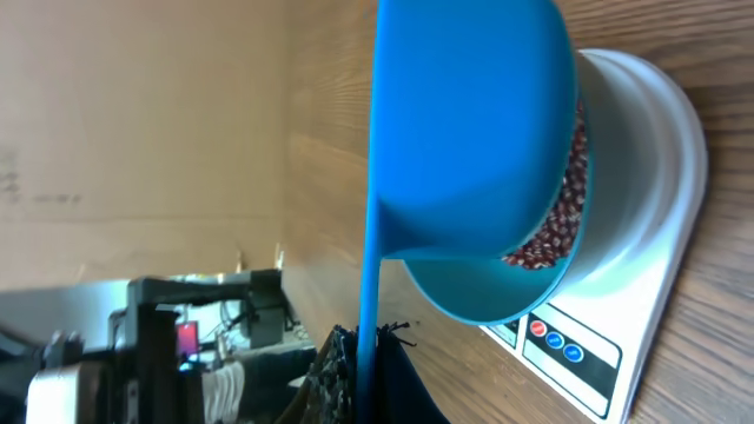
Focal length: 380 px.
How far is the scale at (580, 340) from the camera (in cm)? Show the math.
Real span ≈ 20.8 cm
Opposite edges: (550, 385), (657, 69)
Span in pixels = √((657 − 550)² + (385 − 69)²) = 334 px
Depth = focal length × real span ÷ span in pixels = 380 × 20.8 ÷ 334 = 23.7 cm
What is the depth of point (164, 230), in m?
0.909
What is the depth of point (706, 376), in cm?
19.7
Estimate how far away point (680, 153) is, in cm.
18.3
